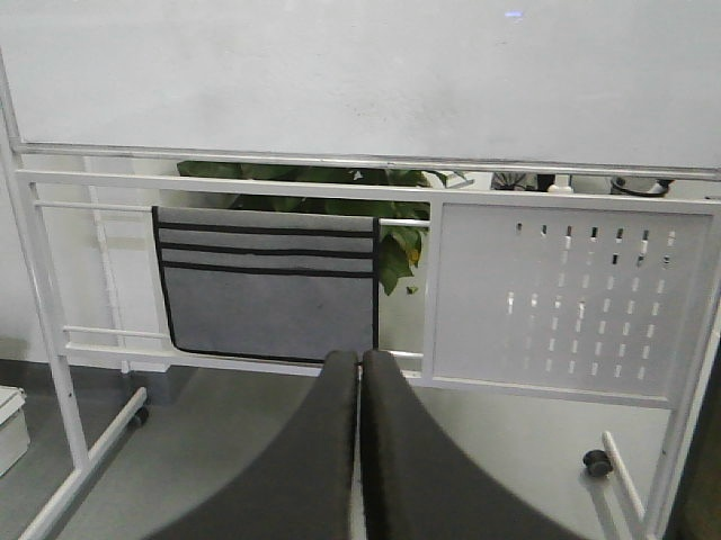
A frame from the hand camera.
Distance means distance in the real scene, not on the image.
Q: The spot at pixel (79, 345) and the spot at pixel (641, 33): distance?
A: 1.144 metres
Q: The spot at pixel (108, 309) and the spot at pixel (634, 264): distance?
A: 1.252 metres
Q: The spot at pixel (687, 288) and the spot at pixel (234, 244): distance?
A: 0.761 metres
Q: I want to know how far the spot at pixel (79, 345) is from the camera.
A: 1.146 metres
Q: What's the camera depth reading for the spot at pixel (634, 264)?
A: 0.912 metres
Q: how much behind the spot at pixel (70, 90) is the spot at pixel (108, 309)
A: 0.561 metres
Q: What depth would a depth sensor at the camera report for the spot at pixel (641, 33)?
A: 0.781 metres
